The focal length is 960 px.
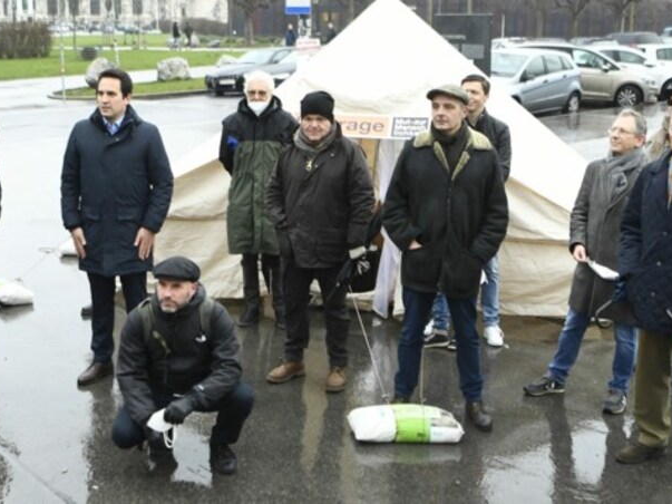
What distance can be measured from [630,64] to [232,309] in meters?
23.4

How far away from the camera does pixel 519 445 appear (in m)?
5.39

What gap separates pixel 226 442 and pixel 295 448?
1.51 ft

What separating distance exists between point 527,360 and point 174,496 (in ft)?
9.92

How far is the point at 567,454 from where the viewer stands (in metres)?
5.29

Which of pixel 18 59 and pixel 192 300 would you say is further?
pixel 18 59

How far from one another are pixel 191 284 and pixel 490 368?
2678 mm

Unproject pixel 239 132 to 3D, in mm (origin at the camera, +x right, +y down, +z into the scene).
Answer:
(-724, -895, 7142)

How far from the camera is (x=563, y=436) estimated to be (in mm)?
5517

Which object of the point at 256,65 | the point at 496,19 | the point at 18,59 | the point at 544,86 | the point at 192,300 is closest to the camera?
the point at 192,300

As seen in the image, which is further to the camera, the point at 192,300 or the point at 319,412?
the point at 319,412

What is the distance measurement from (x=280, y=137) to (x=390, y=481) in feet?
9.99

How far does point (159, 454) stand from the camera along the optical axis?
4.94 metres

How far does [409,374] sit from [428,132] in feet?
4.68

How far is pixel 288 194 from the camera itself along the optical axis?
6005mm

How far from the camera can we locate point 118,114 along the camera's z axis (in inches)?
228

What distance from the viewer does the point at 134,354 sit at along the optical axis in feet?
15.6

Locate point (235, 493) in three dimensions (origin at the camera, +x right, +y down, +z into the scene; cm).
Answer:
(-50, 119, 473)

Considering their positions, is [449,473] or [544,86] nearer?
[449,473]

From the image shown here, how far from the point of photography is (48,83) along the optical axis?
32685 millimetres

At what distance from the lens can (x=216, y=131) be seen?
19.9 metres

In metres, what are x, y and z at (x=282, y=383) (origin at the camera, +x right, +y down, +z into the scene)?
(-0.35, 0.85, 6.23)

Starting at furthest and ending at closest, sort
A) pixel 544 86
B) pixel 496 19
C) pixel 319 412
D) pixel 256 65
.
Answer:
pixel 496 19 > pixel 256 65 > pixel 544 86 > pixel 319 412
